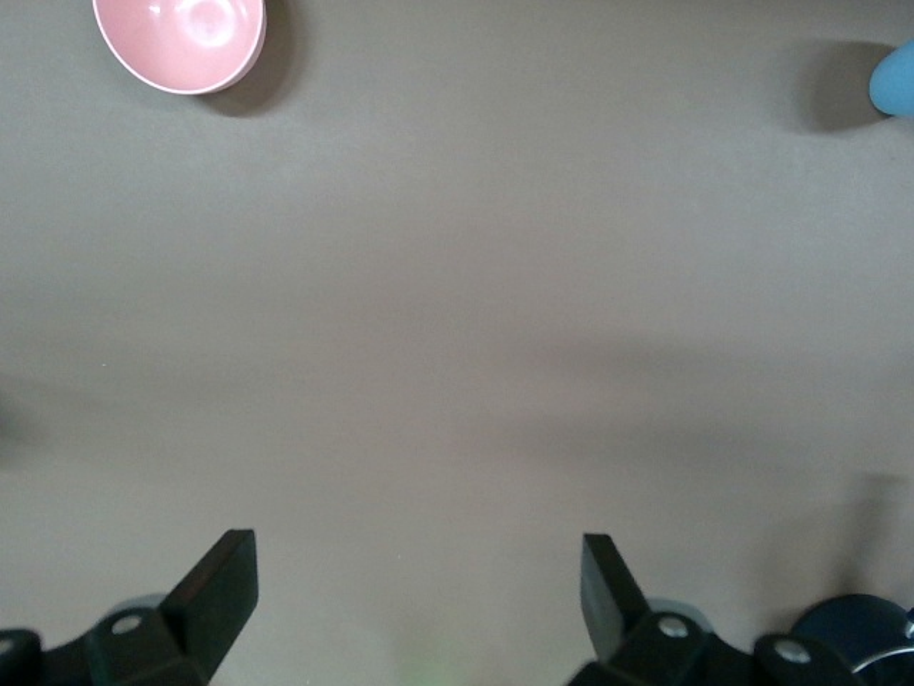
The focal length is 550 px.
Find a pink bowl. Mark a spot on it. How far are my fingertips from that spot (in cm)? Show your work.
Where the fingertips would meet: at (424, 546), depth ≈ 16.4 cm
Pink bowl: at (182, 46), depth ≈ 48.1 cm
Forward = object depth − fingertip depth = 48.1 − 16.4 = 31.7 cm
Right of the fingertips ≈ -23.4 cm
Down from the fingertips ≈ -32.3 cm
Distance = √(forward² + right² + down²) = √(31.7² + (-23.4)² + (-32.3)²) = 50.9 cm
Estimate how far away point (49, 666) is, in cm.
10.1
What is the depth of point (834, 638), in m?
0.594
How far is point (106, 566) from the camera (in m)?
0.622
